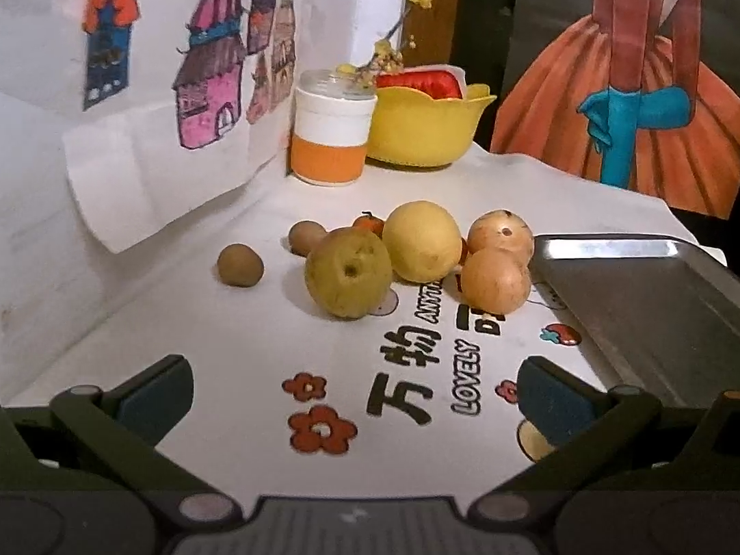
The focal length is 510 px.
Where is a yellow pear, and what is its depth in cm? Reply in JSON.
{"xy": [423, 240], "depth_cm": 33.0}
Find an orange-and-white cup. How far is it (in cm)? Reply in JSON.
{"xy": [332, 129], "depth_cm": 49.2}
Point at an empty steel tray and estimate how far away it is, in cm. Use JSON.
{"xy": [686, 304], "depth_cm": 35.6}
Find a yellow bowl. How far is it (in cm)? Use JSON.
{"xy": [429, 126], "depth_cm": 55.5}
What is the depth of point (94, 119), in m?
0.227
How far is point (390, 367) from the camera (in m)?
0.266
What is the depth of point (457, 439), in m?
0.219
